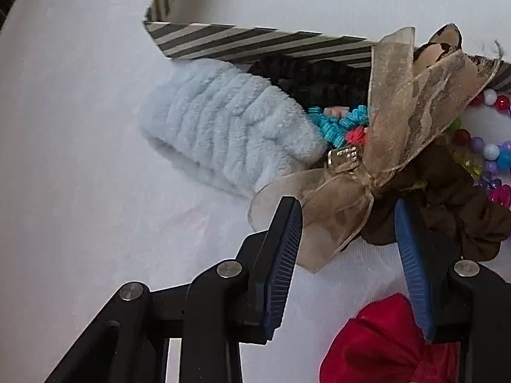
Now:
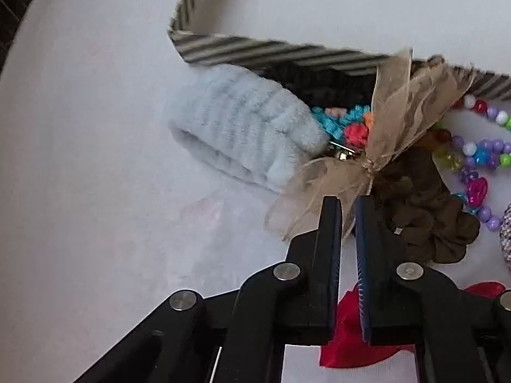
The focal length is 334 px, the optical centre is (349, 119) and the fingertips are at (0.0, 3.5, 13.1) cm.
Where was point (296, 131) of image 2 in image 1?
[287, 137]
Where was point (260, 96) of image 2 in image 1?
[244, 96]
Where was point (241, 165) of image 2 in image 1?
[224, 177]
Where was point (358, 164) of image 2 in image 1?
[356, 179]
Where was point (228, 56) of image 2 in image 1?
[211, 49]
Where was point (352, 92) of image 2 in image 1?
[355, 88]
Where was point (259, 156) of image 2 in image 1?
[243, 167]
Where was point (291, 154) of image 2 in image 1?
[281, 165]
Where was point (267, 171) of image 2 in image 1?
[255, 184]
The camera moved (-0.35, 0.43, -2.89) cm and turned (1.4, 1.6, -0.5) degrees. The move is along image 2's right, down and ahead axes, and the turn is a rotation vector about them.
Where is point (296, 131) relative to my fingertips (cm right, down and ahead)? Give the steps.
In image 1: (287, 137)
Lens distortion: small
Without the rotation = (287, 137) rotated by (-1.4, -1.6, 0.5) degrees = (277, 145)
Parallax in x = 277 − 296 = -19 px
Pixels from centre = 277 − 349 = -72 px
Depth = (focal length × move right − pixels from centre × move ahead) ÷ parallax = (334 × (-0.35) − (-72) × (-2.89)) ÷ (-19) = (-116.9 − 208.08) ÷ (-19) = -324.98 ÷ (-19) = 17.1 cm
Right of the camera = (x − centre x) × depth ÷ focal length = (296 − 349) × 17.1 ÷ 334 = -2.7 cm
Down from the camera = (y − centre y) × depth ÷ focal length = (131 − 119) × 17.1 ÷ 334 = 0.6 cm
From the fingertips = (right, down, depth) − fingertips = (-2.7, 0.6, 17.1) − (0.0, 3.5, 13.1) = (-2.7, -2.9, 4.0) cm
Between the fingers? no
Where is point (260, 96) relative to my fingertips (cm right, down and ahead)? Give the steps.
In image 1: (244, 96)
Lens distortion: small
Without the rotation = (244, 96) rotated by (-1.4, -1.6, 0.5) degrees = (234, 103)
Parallax in x = 234 − 260 = -26 px
Pixels from centre = 234 − 349 = -115 px
Depth = (focal length × move right − pixels from centre × move ahead) ÷ parallax = (334 × (-0.35) − (-115) × (-2.89)) ÷ (-26) = (-116.9 − 332.35) ÷ (-26) = -449.25 ÷ (-26) = 17.3 cm
Right of the camera = (x − centre x) × depth ÷ focal length = (260 − 349) × 17.3 ÷ 334 = -4.6 cm
Down from the camera = (y − centre y) × depth ÷ focal length = (96 − 119) × 17.3 ÷ 334 = -1.2 cm
From the fingertips = (right, down, depth) − fingertips = (-4.6, -1.2, 17.3) − (0.0, 3.5, 13.1) = (-4.6, -4.7, 4.2) cm
Between the fingers? no
